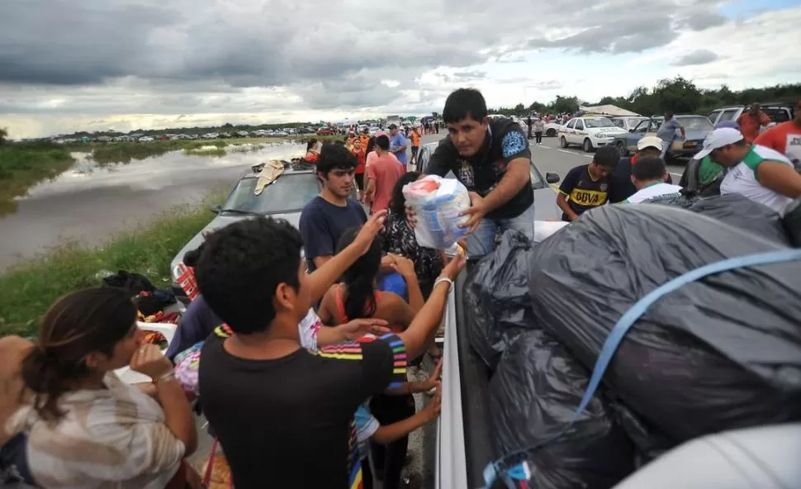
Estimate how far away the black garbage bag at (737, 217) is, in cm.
153.2
